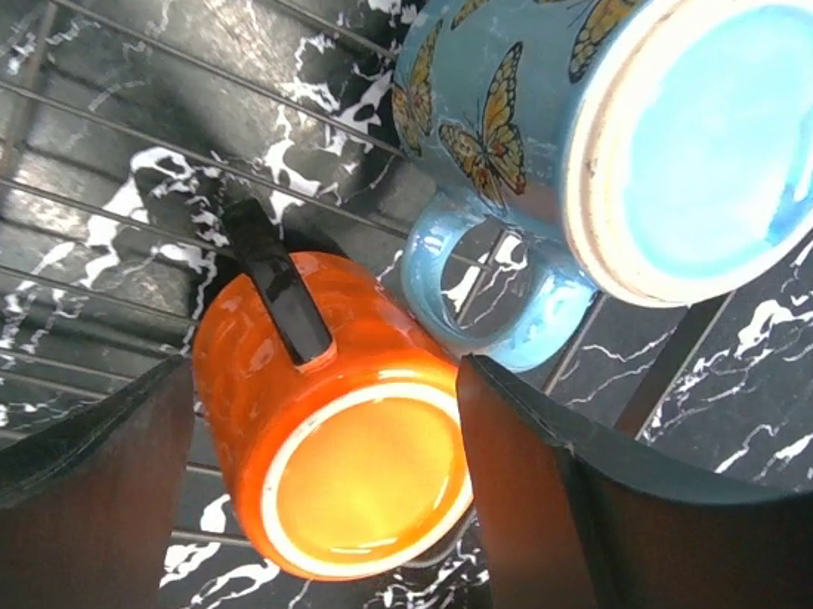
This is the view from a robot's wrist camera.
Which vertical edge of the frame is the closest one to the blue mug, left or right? Right.
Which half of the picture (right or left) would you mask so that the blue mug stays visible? Left.
